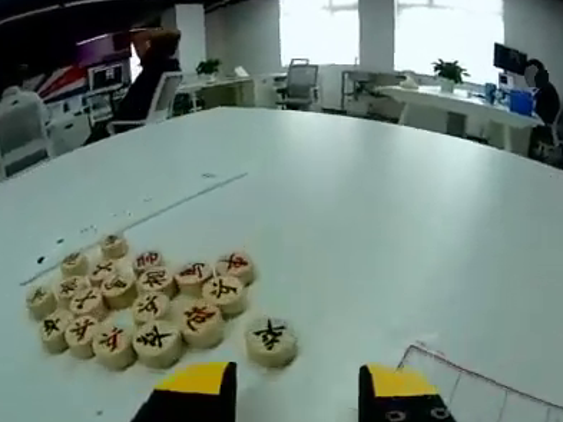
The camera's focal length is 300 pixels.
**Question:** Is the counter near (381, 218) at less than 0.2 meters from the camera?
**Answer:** No

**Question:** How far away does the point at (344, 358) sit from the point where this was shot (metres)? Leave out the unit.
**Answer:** 0.14

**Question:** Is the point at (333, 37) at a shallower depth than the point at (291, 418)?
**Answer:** No

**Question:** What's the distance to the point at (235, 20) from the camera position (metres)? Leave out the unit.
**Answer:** 5.50

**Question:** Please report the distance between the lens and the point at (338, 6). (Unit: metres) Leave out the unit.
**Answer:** 4.17

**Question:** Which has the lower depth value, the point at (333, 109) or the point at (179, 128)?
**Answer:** point at (179, 128)

